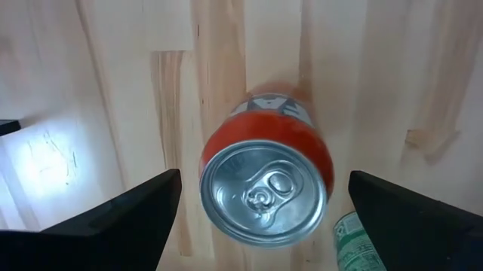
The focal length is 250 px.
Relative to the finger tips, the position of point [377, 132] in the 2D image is higher.
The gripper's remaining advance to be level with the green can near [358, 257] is 48 millimetres.
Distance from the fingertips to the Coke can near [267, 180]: 11 millimetres.
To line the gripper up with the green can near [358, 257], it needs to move 78 millimetres to the right.
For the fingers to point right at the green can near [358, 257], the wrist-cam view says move down.
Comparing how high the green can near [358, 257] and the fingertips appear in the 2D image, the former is lower.
